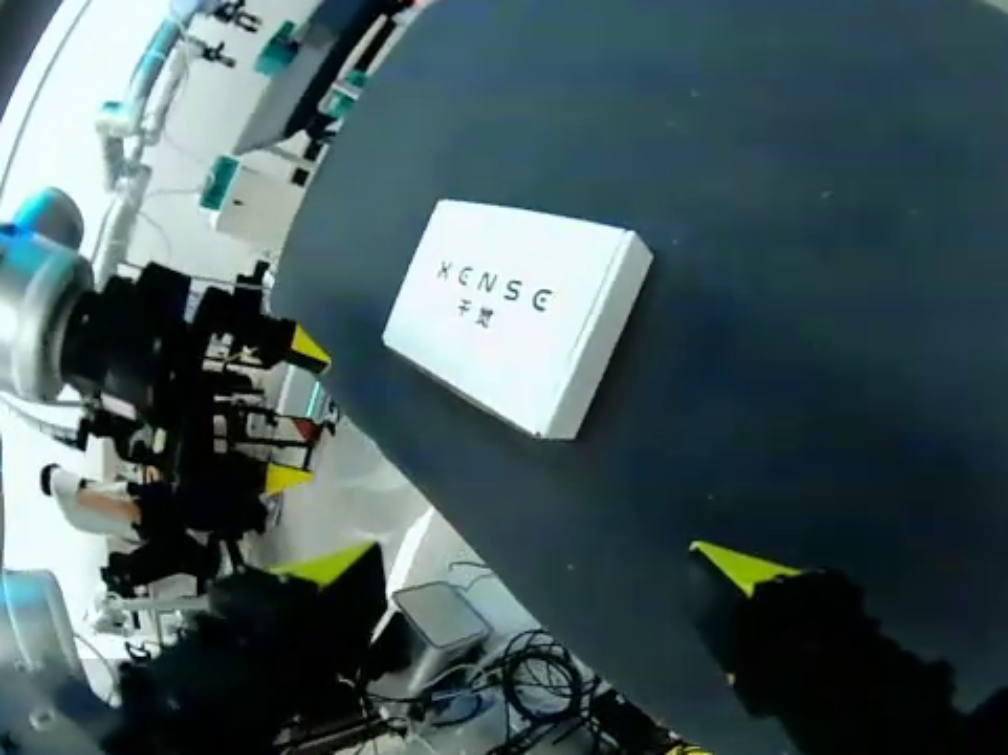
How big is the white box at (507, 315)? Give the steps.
Physical size ~ 14.7 cm
Edges: (471, 401), (550, 216)
Apparent size = sqrt((550 - 471)**2 + (401 - 216)**2) = 201 px
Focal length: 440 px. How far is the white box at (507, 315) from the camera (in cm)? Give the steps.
Distance from the camera = focal length * physical size / apparent size = 440 * 14.7 / 201 = 32.2 cm
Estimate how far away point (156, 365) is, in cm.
17.0
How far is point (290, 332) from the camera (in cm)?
28.0
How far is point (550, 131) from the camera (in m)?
0.368
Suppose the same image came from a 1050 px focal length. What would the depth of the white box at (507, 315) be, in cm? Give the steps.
Distance from the camera = focal length * physical size / apparent size = 1050 * 14.7 / 201 = 76.8 cm
